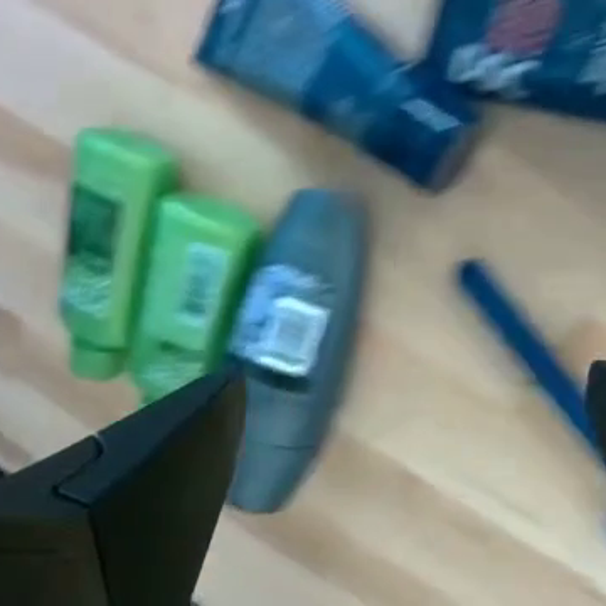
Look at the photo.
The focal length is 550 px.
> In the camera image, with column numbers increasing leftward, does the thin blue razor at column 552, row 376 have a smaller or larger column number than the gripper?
smaller
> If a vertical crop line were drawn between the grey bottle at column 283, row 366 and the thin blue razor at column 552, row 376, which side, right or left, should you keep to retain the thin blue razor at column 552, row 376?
right
